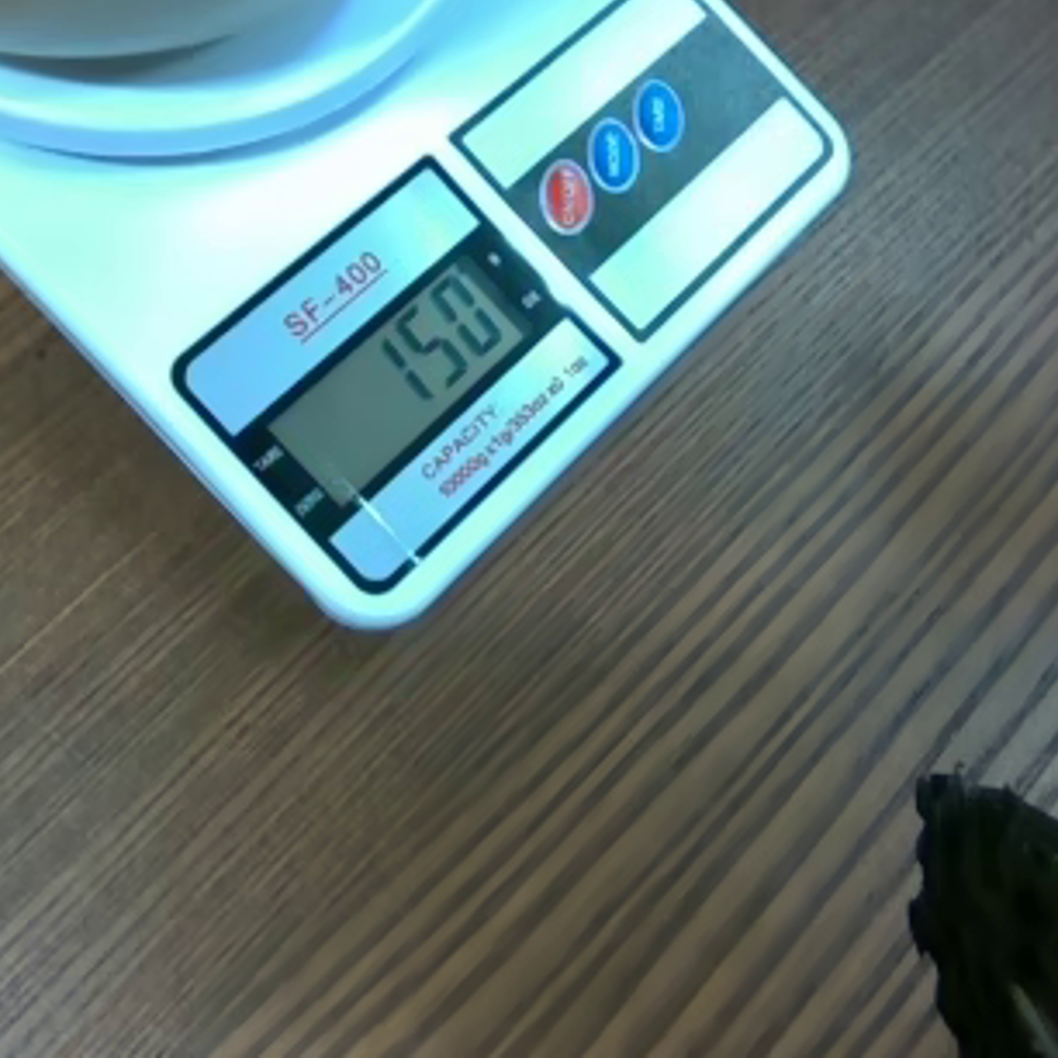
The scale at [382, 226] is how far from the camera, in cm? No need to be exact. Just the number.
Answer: 21
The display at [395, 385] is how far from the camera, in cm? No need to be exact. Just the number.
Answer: 21
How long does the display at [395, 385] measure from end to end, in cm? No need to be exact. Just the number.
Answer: 5
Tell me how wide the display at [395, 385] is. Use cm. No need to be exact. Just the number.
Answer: 2
